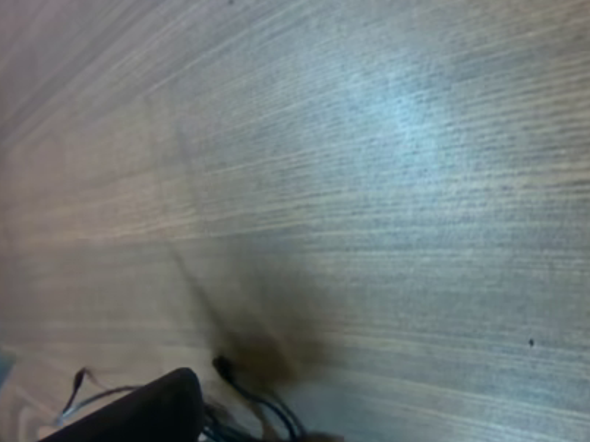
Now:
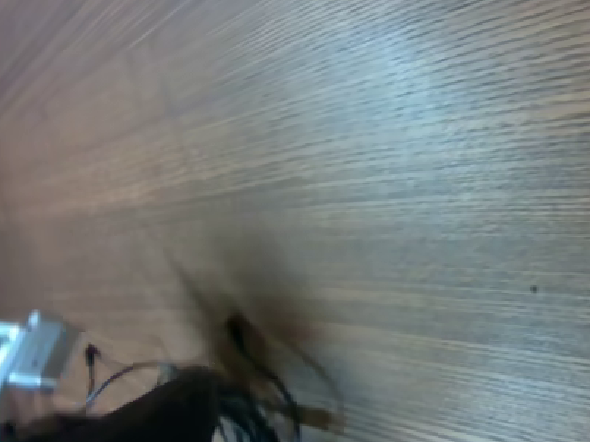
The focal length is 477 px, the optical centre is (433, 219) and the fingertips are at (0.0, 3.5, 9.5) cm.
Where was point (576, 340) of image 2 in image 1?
[571, 394]
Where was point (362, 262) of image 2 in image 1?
[363, 309]
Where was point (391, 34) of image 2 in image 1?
[401, 97]
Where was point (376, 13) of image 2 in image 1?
[388, 78]
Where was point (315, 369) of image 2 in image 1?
[311, 410]
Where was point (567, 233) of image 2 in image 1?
[563, 291]
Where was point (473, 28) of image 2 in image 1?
[478, 98]
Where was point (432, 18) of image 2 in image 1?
[440, 86]
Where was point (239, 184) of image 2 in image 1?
[246, 228]
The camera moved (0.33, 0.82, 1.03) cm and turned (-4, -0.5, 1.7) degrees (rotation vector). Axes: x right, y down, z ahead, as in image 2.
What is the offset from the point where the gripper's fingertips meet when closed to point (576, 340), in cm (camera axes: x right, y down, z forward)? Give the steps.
In image 1: (571, 394)
Lens distortion: small, but the shift is too small to rely on once the turn is undone
Estimated depth ≈ 17.7 cm
Right of the camera = (x − centre x) × depth / focal length = (576 − 433) × 17.7 / 477 = 5.3 cm
Down from the camera = (y − centre y) × depth / focal length = (340 − 219) × 17.7 / 477 = 4.5 cm
Offset = (right, down, depth) − fingertips = (5.3, 4.5, 17.7) − (0.0, 3.5, 9.5) = (5.3, 1.0, 8.2) cm
Would the fingertips close on that exact spot? no
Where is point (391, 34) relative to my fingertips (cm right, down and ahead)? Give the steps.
In image 1: (401, 97)
Lens distortion: small
Corrected for the turn = (401, 97) rotated by (4, 0.5, -1.7) degrees = (400, 62)
Disparity in y = 62 − 34 = 28 px
Pixels from centre = 62 − 219 = -157 px
Depth = (focal length × move down − pixels from centre × move ahead) / disparity = (477 × 0.82 − (-157) × 1.03) / 28 = (391.14 − (-161.71)) / 28 = 552.85 / 28 = 19.7 cm
Right of the camera = (x − centre x) × depth / focal length = (391 − 433) × 19.7 / 477 = -1.7 cm
Down from the camera = (y − centre y) × depth / focal length = (34 − 219) × 19.7 / 477 = -7.6 cm
Offset = (right, down, depth) − fingertips = (-1.7, -7.6, 19.7) − (0.0, 3.5, 9.5) = (-1.7, -11.1, 10.2) cm
Would the fingertips close on that exact spot? no
